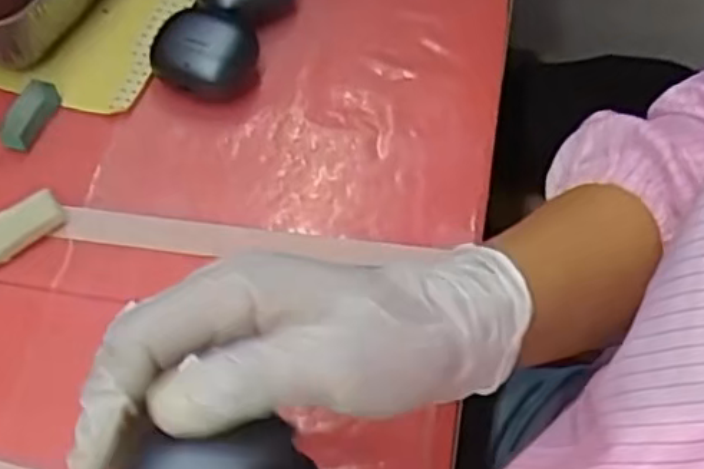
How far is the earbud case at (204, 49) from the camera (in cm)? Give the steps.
Opposite edges: (149, 54), (259, 54)
True size ≈ 6.0 cm
Apparent size = 259 − 149 = 110 px
Focal length ≈ 810 px
Distance from the camera = focal length × true size ÷ apparent size = 810 × 6.0 ÷ 110 = 44.2 cm
